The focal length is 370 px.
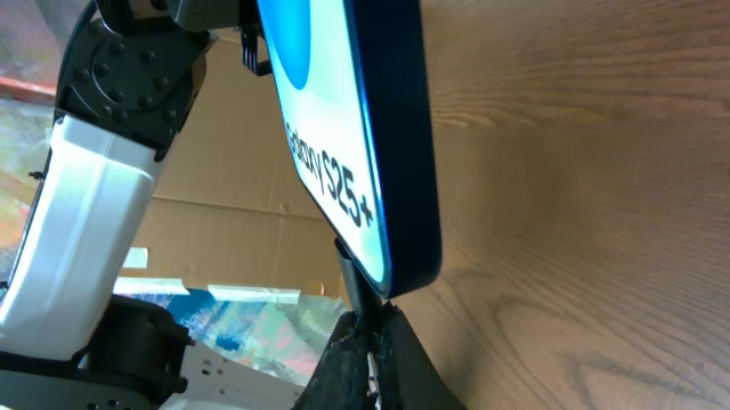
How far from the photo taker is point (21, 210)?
774mm

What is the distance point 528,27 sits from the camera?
43.7 cm

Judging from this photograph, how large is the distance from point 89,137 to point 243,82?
2.285 feet

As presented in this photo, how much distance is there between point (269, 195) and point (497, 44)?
61.6 cm

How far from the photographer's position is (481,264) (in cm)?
46.1

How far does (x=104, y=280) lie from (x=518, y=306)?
37.7 centimetres

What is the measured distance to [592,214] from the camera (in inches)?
12.83

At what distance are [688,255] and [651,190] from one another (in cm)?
5.4

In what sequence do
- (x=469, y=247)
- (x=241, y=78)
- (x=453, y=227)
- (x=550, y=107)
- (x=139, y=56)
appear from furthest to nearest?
1. (x=241, y=78)
2. (x=453, y=227)
3. (x=469, y=247)
4. (x=550, y=107)
5. (x=139, y=56)

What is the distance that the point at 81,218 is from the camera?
219 millimetres

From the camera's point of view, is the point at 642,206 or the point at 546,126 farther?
the point at 546,126

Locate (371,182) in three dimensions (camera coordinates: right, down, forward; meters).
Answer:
(0.001, -0.002, 0.041)

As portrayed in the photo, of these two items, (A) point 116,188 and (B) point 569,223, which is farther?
(B) point 569,223

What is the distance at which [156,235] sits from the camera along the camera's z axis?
0.86m

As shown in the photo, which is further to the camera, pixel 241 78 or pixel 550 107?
pixel 241 78

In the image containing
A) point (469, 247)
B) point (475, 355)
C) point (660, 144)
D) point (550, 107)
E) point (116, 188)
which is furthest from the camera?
point (469, 247)

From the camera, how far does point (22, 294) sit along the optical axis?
8.94 inches

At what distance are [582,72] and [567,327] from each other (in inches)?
9.56

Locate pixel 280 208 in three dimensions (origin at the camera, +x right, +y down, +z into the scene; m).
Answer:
(-0.204, 0.014, 0.926)

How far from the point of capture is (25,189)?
2.524 ft

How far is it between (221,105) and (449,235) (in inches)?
23.76

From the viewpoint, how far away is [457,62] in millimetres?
580

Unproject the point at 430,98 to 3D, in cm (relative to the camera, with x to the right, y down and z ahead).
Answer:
(12.2, -18.5, 65.3)
